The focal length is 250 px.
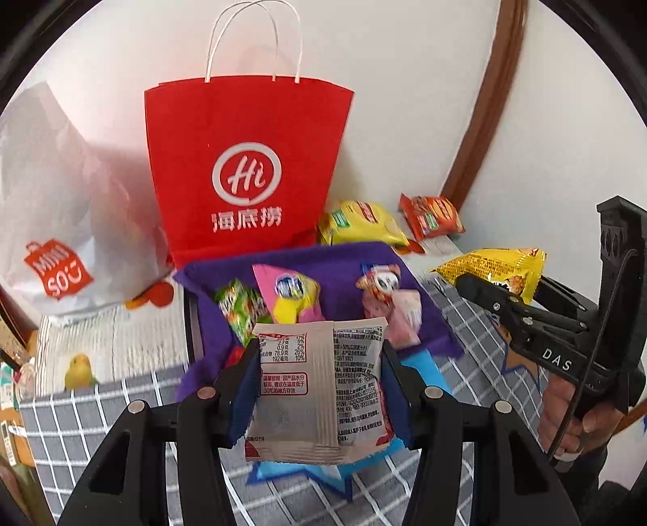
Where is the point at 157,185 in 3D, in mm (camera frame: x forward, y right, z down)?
(223, -182, -108)

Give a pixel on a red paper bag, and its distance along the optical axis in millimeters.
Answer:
(247, 170), 263 millimeters

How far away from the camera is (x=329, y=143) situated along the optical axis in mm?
269

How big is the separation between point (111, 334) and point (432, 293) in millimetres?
511

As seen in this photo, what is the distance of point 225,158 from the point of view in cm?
24.0

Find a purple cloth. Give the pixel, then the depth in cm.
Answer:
(324, 263), 39.5 cm

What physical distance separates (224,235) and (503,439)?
1.136ft

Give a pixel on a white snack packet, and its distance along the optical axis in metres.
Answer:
[322,389], 0.094 metres

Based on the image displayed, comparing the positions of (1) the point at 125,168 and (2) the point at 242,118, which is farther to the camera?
(1) the point at 125,168

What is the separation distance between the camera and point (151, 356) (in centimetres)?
24.8

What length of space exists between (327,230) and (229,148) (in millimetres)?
224

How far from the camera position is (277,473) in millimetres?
196

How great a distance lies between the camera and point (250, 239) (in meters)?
0.341

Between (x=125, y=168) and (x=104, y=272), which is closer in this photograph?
(x=104, y=272)

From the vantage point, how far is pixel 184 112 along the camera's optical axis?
0.176m

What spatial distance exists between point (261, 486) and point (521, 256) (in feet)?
1.004

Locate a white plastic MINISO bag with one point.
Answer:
(61, 227)

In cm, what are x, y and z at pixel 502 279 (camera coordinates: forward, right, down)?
(14.0, 12.9, -0.1)

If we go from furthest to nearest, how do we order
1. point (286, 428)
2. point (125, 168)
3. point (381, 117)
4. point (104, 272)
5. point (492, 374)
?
point (381, 117) → point (492, 374) → point (125, 168) → point (104, 272) → point (286, 428)

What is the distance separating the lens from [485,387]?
0.297m

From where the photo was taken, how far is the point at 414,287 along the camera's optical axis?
1.219 feet
